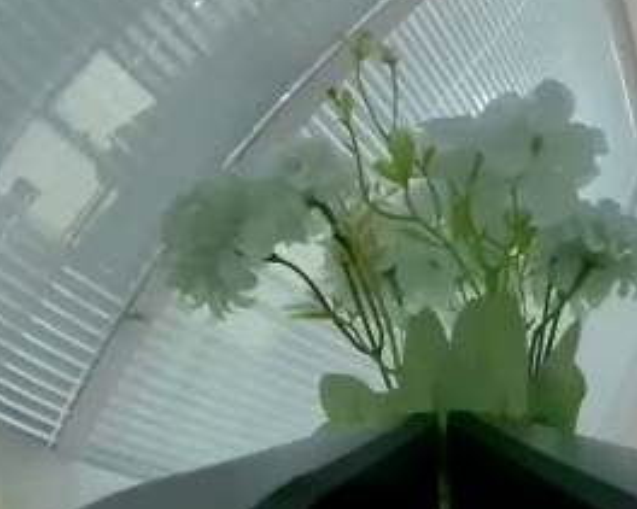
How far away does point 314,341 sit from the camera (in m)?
0.54

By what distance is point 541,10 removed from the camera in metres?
0.59

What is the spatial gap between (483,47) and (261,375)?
0.66 metres

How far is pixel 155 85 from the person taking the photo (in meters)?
0.38

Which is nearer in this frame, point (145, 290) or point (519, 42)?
point (145, 290)

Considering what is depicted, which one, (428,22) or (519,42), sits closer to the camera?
(428,22)

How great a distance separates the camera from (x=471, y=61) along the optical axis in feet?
1.80

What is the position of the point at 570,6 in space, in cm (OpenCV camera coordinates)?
(56.3, -62.6, 63.0)

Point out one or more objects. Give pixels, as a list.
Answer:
- flowers [447, 201]

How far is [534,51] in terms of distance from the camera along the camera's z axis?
2.005 feet

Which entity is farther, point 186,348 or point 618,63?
point 618,63

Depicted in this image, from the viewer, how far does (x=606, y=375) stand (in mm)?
1289

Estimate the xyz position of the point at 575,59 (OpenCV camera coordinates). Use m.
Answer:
(0.606, -0.508, 0.683)

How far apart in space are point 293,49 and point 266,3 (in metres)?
0.06

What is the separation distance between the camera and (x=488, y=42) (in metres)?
0.55

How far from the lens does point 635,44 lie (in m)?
0.79

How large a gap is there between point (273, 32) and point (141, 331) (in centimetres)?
37.6

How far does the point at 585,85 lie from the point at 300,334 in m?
0.93
